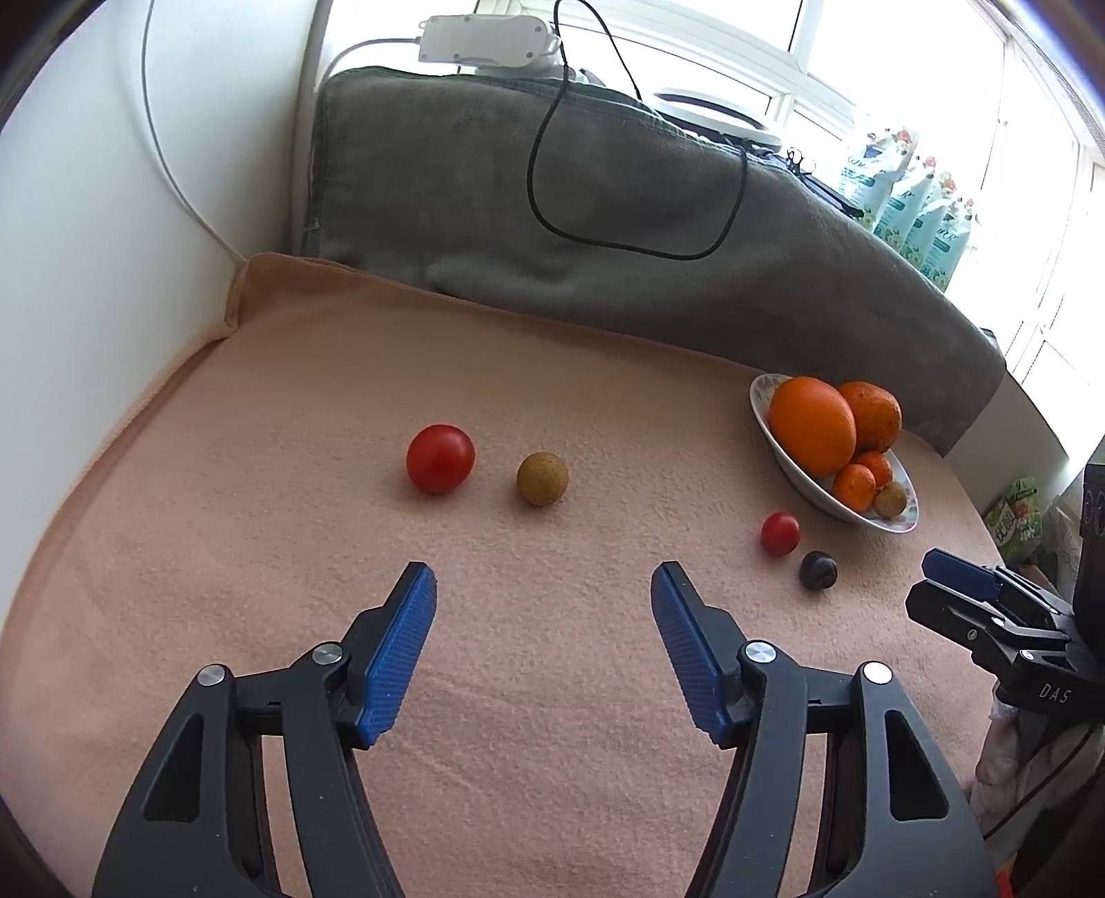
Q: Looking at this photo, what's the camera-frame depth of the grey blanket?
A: 26.6 centimeters
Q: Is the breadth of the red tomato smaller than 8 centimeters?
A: yes
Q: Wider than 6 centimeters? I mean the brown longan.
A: no
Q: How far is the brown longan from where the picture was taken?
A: 19.7 centimeters
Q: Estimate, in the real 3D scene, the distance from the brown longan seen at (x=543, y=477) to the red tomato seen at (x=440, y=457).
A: 4.8 centimeters
